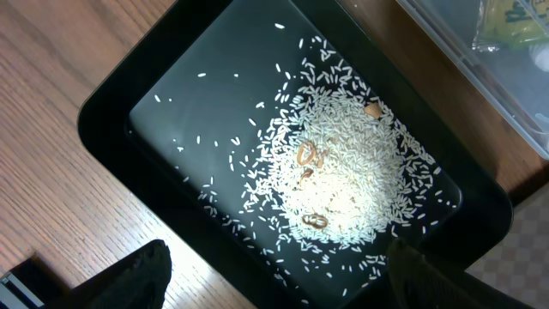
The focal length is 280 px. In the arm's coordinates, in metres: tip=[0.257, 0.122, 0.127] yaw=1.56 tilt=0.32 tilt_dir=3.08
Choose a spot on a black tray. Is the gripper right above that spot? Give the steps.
Black tray: pixel (130, 142)
Going straight down, the gripper lands at: (273, 174)
Offset right in the image ≈ -0.116 m
Offset up in the image ≈ 0.025 m
Image right, in the arm's axes = (cos(yaw), sin(yaw)) = (cos(1.56), sin(1.56)) = (0.011, 1.000)
Image up, in the arm's axes = (-sin(yaw), cos(yaw)) = (-1.000, 0.011)
Move = offset right * image right + offset up * image up = -0.116 * (0.011, 1.000) + 0.025 * (-1.000, 0.011) = (-0.026, -0.116) m
Target = tip + move = (0.257, 0.122) + (-0.026, -0.116) = (0.231, 0.006) m
Distance to move = sqrt((-0.026)^2 + (-0.116)^2) = 0.119 m
Lined up (within 0.02 m)? 0.119 >= 0.02, so no
